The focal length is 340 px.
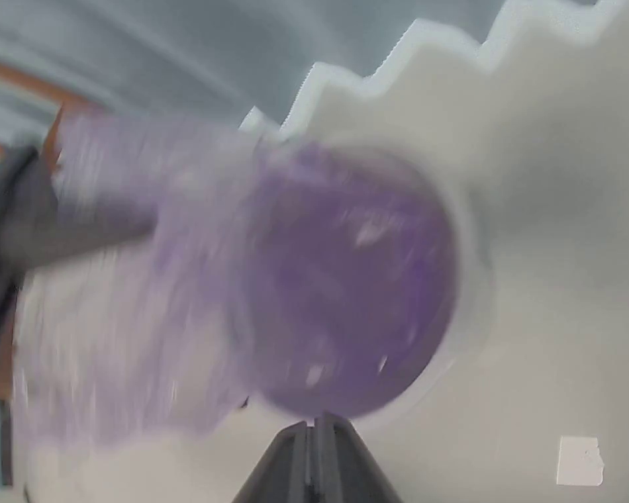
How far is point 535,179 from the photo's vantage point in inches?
14.88

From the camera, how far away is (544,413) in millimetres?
312

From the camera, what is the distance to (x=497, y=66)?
43.4cm

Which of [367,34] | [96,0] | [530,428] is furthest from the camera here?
[367,34]

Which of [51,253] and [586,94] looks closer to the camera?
[51,253]

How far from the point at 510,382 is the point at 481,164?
10.98 inches

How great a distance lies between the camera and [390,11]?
481 mm

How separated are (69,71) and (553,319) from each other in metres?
0.871

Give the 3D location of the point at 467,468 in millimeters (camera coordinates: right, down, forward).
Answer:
(181, 259, 346)

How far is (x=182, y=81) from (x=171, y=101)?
53 millimetres

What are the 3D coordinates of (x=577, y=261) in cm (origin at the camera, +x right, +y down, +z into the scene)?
(29.8, 1.1, 33.1)

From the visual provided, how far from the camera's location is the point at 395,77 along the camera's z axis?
0.545m

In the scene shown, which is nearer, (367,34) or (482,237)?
(482,237)

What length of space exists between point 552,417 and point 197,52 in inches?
27.92

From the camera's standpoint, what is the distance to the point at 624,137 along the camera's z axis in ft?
1.027

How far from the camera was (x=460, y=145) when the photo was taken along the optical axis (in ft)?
1.477

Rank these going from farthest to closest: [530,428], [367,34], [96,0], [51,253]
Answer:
[367,34] > [96,0] > [530,428] > [51,253]

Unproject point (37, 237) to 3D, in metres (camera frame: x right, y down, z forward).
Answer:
(-0.116, -0.006, 0.121)

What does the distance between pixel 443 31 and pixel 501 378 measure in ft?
1.706

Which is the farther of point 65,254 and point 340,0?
point 340,0

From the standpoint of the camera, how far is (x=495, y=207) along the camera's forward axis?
40.4 cm

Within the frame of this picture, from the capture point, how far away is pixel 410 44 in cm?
53.3

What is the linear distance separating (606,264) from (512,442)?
0.743ft
